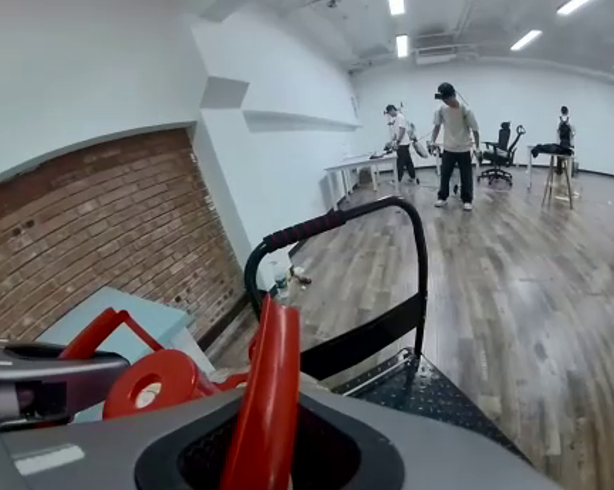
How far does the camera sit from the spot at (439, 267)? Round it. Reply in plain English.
Looking through the camera, the spot at (439, 267) is about 152 cm away.
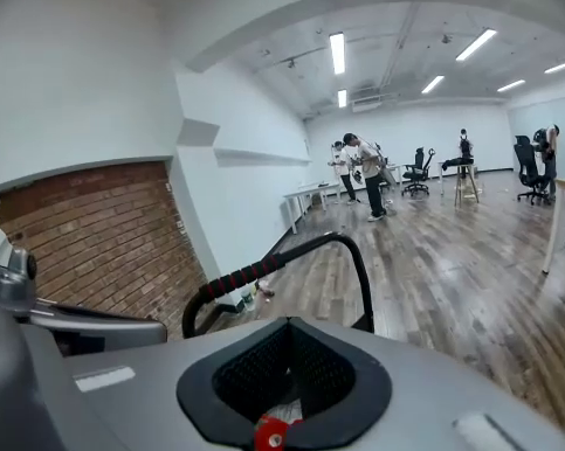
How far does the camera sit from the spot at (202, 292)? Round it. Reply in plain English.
Looking through the camera, the spot at (202, 292) is about 31 cm away.
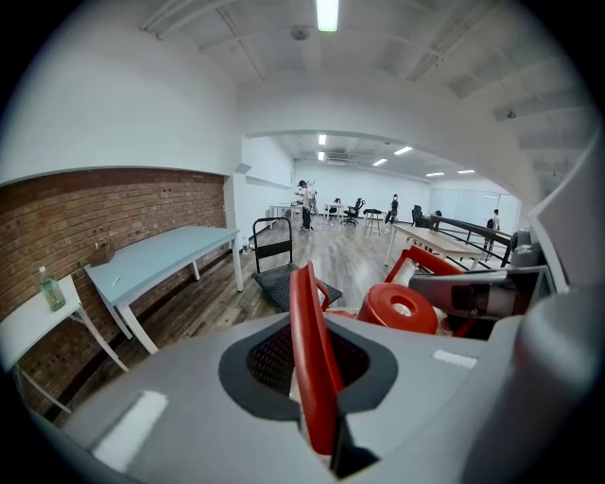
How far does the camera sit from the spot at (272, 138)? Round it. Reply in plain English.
Looking through the camera, the spot at (272, 138) is about 357 cm away.
